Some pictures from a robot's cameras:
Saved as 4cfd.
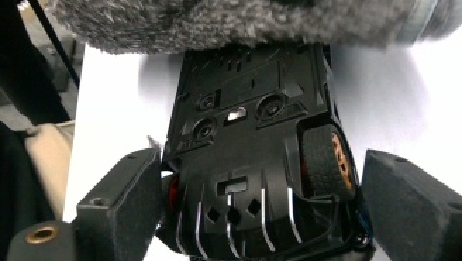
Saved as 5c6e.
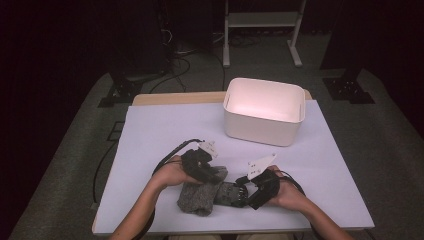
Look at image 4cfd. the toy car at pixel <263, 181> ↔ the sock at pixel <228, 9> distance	0.07 m
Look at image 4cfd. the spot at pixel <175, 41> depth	0.14 m
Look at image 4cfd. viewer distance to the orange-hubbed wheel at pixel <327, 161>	0.07 m
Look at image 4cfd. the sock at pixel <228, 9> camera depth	0.12 m
